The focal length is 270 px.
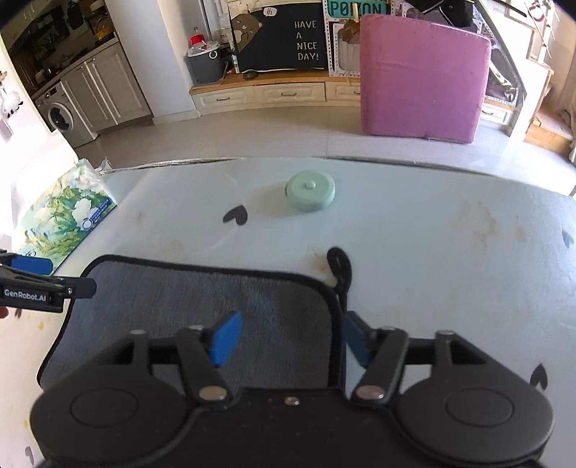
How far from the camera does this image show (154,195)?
314mm

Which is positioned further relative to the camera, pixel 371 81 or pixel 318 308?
pixel 371 81

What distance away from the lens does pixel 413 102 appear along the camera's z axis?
4.015 feet

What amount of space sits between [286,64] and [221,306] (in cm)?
178.2

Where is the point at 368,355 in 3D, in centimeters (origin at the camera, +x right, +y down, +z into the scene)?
(2.7, 3.8, 8.8)

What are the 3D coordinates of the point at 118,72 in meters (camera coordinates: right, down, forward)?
(-1.401, -1.414, 1.440)

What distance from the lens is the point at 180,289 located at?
230 mm

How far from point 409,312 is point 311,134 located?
149.5 cm

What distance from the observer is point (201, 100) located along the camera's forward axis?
1689mm

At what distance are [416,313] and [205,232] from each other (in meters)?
0.22

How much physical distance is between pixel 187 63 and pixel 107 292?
196.7 centimetres

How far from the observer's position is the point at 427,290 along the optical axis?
8.29 inches

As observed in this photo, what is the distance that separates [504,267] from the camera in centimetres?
20.8

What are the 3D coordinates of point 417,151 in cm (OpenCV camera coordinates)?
(71.3, -56.8, 135.3)

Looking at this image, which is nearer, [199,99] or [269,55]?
[269,55]

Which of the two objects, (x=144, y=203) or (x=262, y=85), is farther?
(x=262, y=85)

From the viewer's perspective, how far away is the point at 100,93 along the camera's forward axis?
1.59 m

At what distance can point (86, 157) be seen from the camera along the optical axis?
1904mm

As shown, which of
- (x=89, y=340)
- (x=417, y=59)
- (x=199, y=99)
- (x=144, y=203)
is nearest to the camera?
(x=89, y=340)

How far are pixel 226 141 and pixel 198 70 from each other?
666 millimetres

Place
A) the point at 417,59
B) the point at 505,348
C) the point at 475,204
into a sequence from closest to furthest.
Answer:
the point at 505,348 < the point at 475,204 < the point at 417,59

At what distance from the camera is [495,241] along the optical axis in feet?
0.73

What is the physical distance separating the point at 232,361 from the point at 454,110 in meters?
1.67
